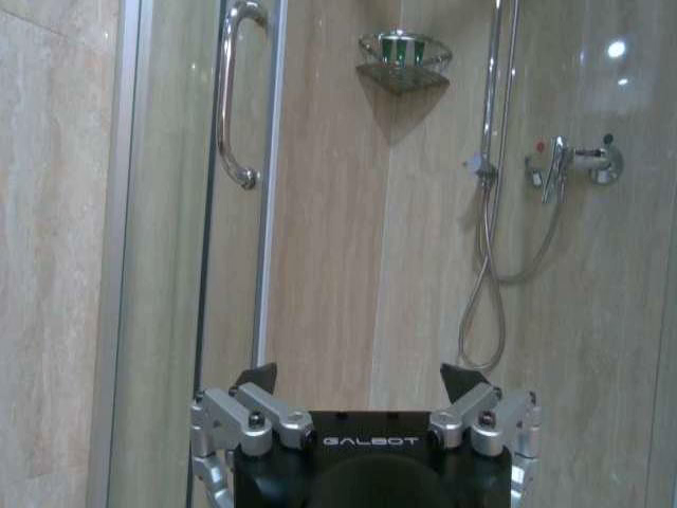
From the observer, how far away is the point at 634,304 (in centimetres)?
78.2

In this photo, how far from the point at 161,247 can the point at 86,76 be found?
0.870 feet

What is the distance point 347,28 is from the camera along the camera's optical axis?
1089mm

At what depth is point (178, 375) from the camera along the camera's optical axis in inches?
30.04

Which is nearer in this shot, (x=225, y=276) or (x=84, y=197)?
(x=84, y=197)

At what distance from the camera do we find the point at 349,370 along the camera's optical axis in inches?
46.81

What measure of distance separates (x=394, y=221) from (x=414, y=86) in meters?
0.36

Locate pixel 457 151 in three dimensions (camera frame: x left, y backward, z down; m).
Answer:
(-0.358, -1.096, -0.256)

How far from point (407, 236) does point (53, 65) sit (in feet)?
3.13

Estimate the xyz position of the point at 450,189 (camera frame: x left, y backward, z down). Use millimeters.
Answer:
(-336, -1103, -167)

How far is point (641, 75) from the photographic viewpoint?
799 mm

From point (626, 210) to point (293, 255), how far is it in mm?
826

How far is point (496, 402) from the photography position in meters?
0.17

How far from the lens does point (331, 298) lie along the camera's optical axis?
111.2 cm

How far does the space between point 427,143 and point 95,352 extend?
101.1cm

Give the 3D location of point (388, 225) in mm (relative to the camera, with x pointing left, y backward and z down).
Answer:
(-160, -1245, -92)

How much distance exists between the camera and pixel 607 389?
2.626 feet

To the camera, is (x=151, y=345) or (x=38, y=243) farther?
(x=151, y=345)

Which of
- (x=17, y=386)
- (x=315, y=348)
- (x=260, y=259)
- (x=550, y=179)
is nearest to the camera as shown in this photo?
(x=260, y=259)

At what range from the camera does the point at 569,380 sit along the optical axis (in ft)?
2.79

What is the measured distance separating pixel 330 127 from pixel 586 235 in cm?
72.2

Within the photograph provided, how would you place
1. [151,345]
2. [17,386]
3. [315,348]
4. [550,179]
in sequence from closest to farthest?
[17,386] → [151,345] → [550,179] → [315,348]

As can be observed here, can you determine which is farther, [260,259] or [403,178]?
[403,178]
